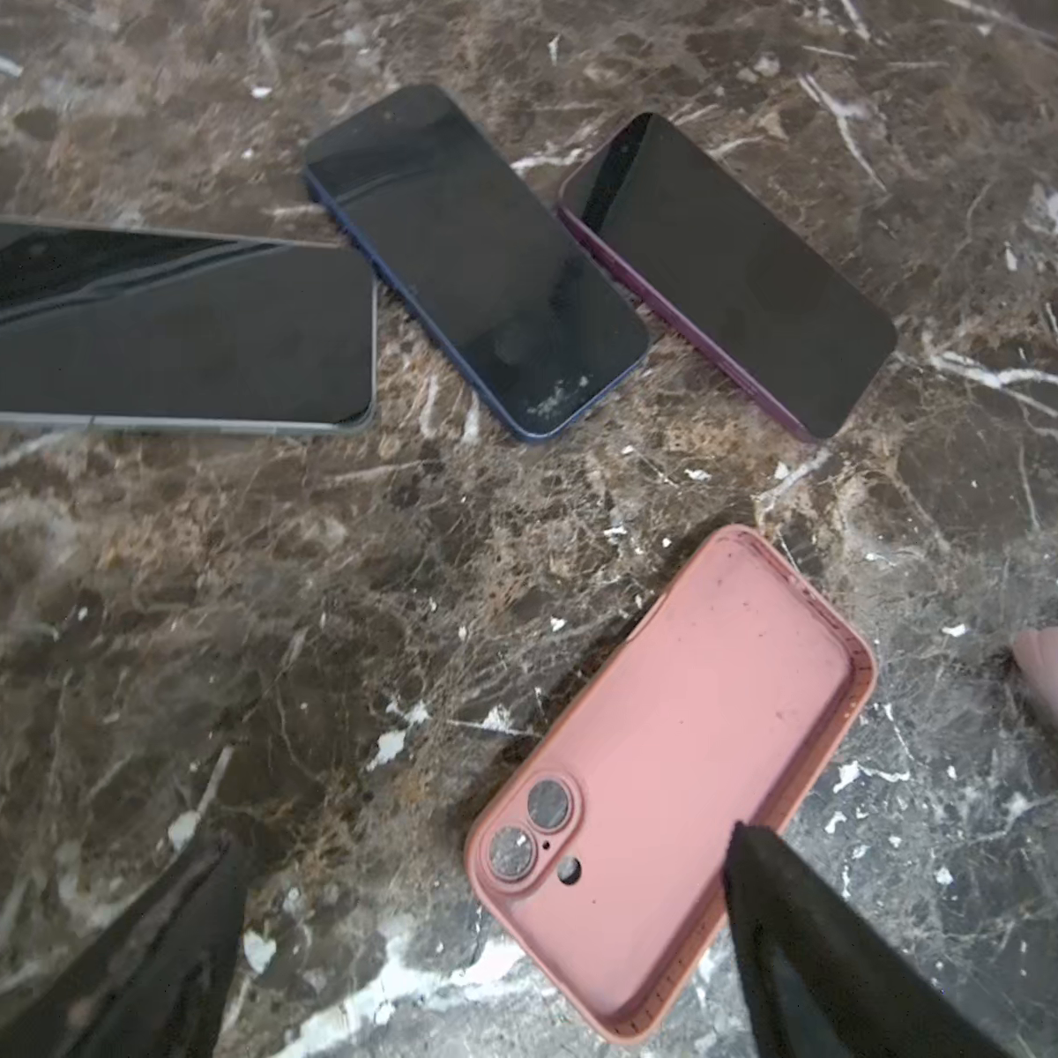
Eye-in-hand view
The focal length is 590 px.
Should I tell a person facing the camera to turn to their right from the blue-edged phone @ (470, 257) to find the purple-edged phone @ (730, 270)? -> no
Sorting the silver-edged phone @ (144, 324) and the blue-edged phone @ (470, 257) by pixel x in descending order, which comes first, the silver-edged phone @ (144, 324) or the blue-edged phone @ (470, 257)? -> the blue-edged phone
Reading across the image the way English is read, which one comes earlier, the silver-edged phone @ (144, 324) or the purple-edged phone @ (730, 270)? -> the silver-edged phone
